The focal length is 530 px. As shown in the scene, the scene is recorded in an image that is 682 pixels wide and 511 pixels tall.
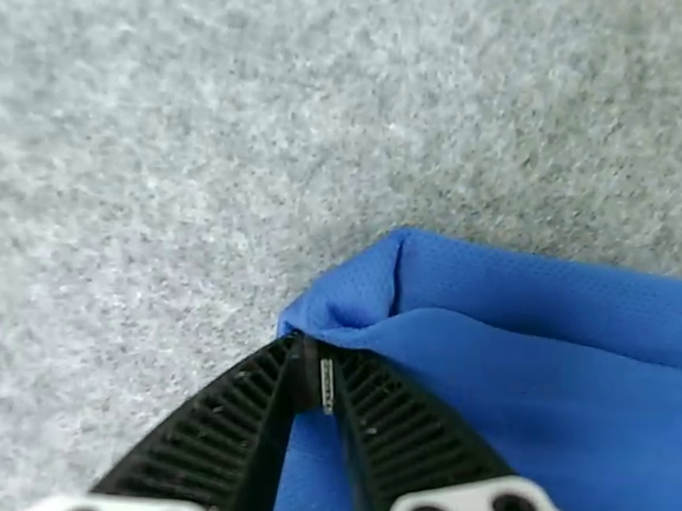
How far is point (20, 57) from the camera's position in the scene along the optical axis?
0.331ft

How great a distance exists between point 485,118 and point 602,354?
6.2 cm

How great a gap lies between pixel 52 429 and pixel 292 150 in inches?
3.43

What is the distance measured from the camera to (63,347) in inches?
4.71

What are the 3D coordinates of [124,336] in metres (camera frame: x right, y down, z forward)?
(-0.048, 0.018, 0.119)

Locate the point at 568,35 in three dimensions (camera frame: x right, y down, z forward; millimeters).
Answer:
(43, -41, 101)

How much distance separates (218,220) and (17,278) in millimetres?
45

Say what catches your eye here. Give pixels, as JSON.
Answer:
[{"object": "blue shirt", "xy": [541, 343]}]

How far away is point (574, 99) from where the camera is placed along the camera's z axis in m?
0.104

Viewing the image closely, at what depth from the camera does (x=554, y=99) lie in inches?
4.11

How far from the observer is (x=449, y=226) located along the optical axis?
11.2cm

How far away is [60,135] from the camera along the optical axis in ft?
0.345

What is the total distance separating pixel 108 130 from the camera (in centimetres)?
10.5

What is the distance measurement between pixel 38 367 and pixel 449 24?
11.4 centimetres

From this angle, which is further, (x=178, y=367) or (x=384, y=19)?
(x=178, y=367)

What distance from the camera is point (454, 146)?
10.7 cm
